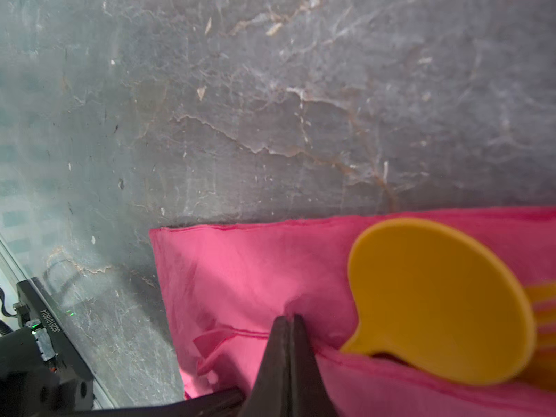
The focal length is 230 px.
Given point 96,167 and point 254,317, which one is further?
point 96,167

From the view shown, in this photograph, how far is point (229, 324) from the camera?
119mm

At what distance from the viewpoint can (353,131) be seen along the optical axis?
72mm

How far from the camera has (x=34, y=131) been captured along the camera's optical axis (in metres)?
0.232

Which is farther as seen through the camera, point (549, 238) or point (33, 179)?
point (33, 179)

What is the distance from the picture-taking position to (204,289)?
4.87 inches

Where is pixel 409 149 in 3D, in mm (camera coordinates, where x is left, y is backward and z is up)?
(-38, -65, 16)

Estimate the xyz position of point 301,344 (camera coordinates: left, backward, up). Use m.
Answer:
(-0.008, -0.077, -0.041)

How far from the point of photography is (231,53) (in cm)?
9.2

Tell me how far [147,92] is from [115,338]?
0.196 metres

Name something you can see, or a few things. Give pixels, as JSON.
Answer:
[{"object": "spoon", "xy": [442, 306]}]

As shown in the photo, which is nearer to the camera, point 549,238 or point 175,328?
point 549,238

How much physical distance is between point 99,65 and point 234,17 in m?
0.112

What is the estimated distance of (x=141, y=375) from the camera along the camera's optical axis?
19.5 centimetres

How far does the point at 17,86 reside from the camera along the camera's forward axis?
0.779 ft

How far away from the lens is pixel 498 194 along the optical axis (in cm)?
5.6

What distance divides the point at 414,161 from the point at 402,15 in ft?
0.121

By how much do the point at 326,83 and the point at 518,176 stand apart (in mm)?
57
